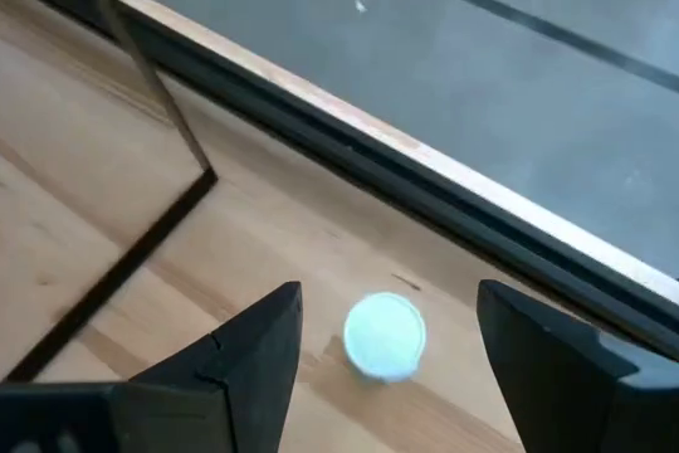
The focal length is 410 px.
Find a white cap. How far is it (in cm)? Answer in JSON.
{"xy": [384, 325], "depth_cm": 12.9}
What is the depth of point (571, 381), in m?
0.067
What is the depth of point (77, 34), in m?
0.262
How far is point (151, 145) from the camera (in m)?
0.228
